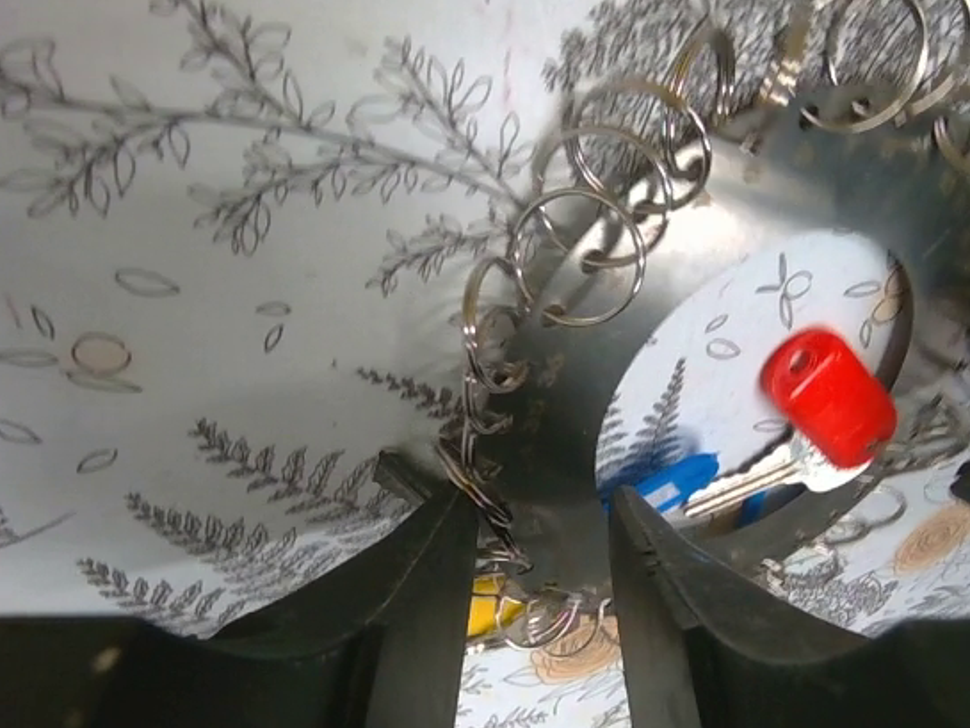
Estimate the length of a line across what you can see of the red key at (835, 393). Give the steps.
True span ≈ 2.1 cm
Opposite edges: (796, 428), (864, 368)
Span in the image = sqrt((864 - 796)^2 + (428 - 368)^2) = 91 px
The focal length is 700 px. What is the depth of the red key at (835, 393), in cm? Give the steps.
Depth = focal length * true span / span in the image = 700 * 2.1 / 91 = 16.2 cm
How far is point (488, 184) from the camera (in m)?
0.110
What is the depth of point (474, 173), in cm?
10.8
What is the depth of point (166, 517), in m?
0.128
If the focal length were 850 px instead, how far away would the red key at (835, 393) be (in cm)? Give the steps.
Depth = focal length * true span / span in the image = 850 * 2.1 / 91 = 19.6 cm
